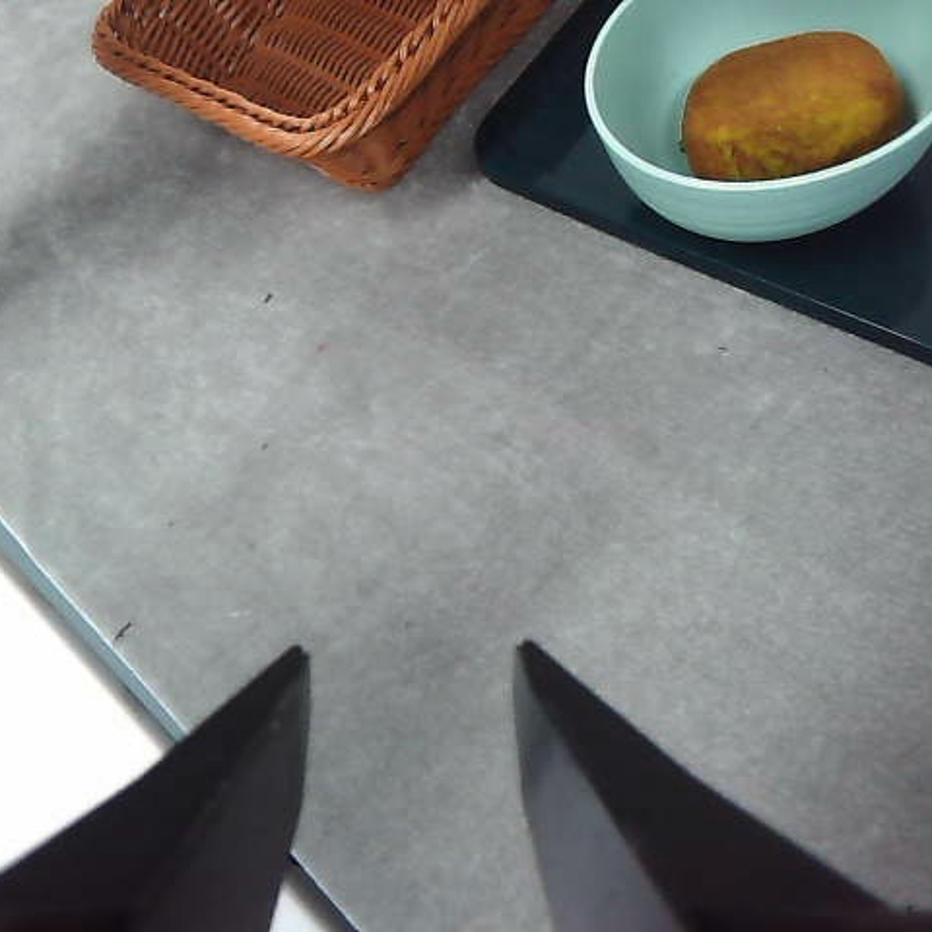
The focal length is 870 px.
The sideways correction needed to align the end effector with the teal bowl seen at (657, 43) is nine centimetres right.
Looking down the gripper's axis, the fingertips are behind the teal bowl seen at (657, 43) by twenty-six centimetres.
